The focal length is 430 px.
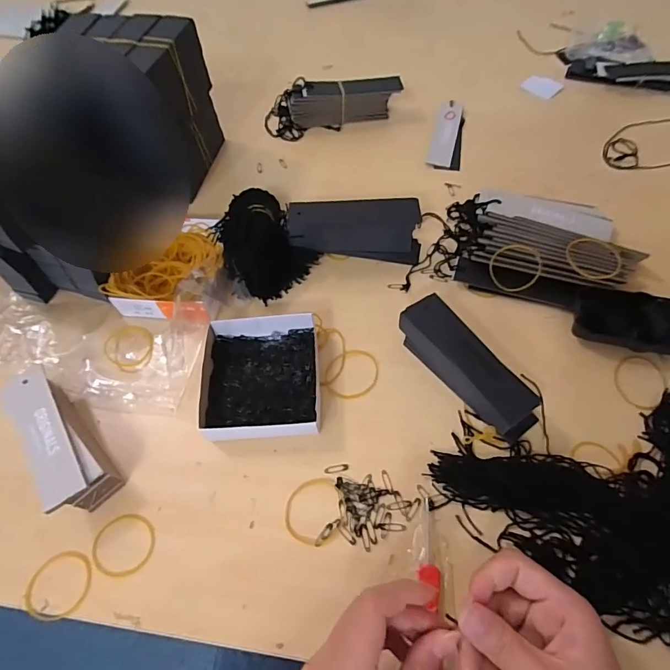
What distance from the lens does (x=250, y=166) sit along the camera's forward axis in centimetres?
54.4

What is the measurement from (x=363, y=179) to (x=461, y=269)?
0.583 feet

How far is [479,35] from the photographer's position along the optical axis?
2.269ft

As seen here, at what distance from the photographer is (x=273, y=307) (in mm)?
431

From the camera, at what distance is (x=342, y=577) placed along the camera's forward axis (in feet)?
0.997

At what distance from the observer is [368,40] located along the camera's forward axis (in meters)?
0.690

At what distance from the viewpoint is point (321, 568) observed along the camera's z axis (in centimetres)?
30.8

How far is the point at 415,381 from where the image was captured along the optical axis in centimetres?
37.8

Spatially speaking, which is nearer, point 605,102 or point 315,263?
point 315,263

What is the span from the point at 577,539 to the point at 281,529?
213 millimetres

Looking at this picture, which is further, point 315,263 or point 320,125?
point 320,125

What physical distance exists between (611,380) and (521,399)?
10.2 centimetres

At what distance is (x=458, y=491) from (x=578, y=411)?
12.4 centimetres

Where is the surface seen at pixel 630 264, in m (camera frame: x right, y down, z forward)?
(0.275, -0.066, 0.400)

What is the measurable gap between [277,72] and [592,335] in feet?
1.869

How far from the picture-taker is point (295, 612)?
29.5 centimetres

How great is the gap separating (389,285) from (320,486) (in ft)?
0.678

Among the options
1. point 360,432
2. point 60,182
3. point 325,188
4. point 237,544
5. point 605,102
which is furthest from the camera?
point 605,102

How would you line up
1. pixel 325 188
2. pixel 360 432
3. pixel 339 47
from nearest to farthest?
pixel 360 432, pixel 325 188, pixel 339 47

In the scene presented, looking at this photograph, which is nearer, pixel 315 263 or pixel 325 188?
pixel 315 263

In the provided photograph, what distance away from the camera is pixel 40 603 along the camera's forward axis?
1.014 feet

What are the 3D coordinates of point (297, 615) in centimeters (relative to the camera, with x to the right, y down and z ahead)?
(-2.5, 19.2, 29.4)

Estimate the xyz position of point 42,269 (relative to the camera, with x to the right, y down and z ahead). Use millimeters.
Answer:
(-284, -64, 418)
